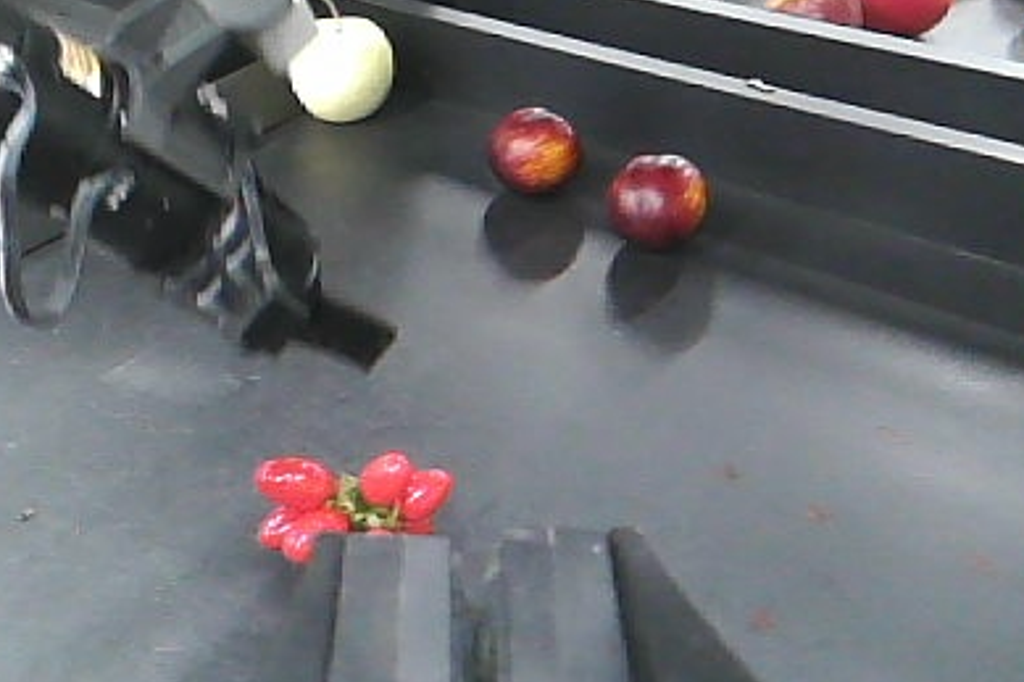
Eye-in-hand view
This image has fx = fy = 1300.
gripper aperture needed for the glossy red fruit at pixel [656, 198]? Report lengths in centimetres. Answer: 6.0 centimetres
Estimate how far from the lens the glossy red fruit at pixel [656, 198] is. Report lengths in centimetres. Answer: 80.1 centimetres
